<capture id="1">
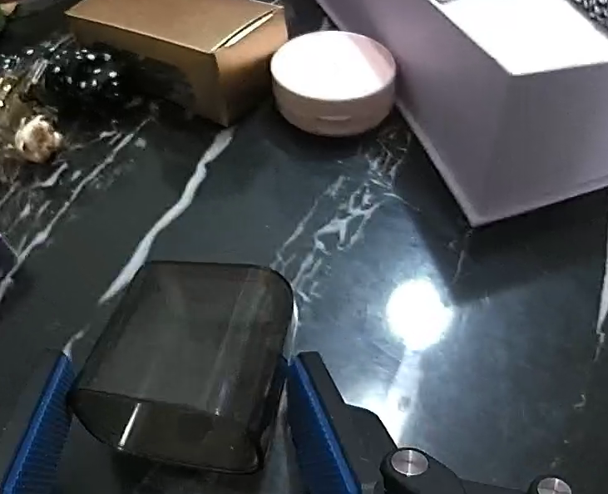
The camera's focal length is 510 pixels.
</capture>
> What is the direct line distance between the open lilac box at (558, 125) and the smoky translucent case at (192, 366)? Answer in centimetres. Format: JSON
{"answer_cm": 12.6}
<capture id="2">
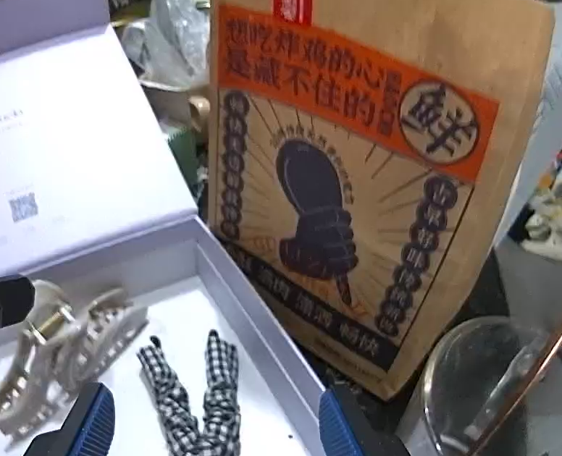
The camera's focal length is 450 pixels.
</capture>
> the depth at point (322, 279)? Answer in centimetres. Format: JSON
{"answer_cm": 24.5}
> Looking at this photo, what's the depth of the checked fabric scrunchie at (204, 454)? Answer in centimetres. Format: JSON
{"answer_cm": 19.1}
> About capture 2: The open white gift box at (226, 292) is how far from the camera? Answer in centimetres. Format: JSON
{"answer_cm": 28.1}
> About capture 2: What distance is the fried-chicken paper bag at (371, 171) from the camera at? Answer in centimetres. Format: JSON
{"answer_cm": 19.6}
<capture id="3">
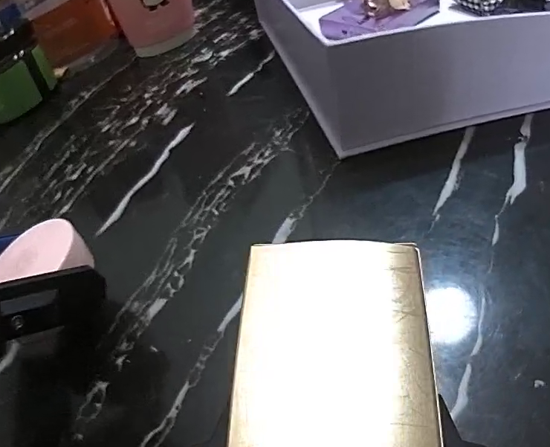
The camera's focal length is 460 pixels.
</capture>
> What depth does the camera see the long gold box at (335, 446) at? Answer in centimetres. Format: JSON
{"answer_cm": 8.5}
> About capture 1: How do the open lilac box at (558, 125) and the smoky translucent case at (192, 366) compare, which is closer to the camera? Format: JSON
{"answer": "smoky translucent case"}
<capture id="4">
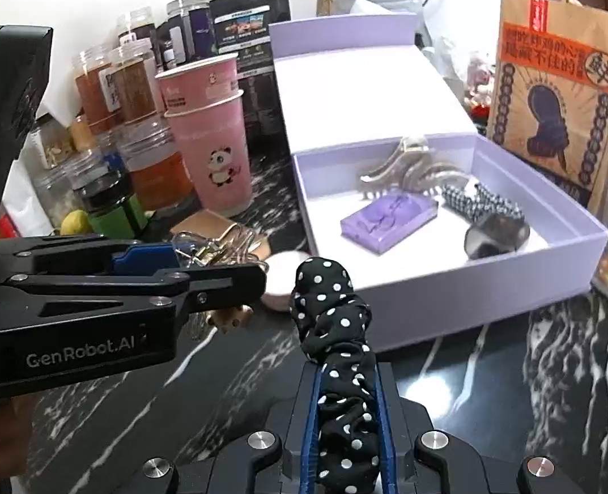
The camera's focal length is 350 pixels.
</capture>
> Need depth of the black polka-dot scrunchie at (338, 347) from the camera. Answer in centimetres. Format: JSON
{"answer_cm": 11.1}
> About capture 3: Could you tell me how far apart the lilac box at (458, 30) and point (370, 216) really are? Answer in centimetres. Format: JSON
{"answer_cm": 9.3}
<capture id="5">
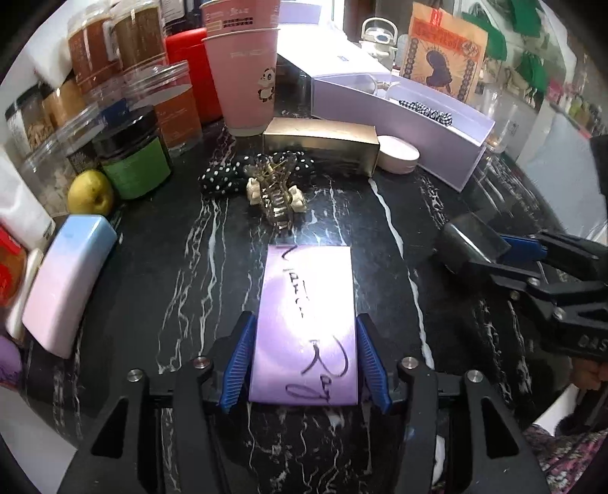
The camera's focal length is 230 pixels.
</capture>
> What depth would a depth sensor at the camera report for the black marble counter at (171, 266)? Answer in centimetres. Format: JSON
{"answer_cm": 14.7}
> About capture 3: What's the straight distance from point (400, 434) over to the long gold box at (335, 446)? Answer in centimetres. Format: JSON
{"answer_cm": 1.4}
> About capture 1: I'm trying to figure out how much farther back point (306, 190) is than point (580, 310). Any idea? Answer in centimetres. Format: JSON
{"answer_cm": 3.4}
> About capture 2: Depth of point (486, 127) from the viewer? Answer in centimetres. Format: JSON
{"answer_cm": 15.1}
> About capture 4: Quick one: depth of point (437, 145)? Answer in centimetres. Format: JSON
{"answer_cm": 37.1}
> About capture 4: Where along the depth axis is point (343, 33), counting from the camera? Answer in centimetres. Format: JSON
{"answer_cm": 45.5}
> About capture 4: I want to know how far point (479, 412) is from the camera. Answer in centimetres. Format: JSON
{"answer_cm": 16.7}
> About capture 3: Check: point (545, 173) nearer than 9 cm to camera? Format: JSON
{"answer": false}
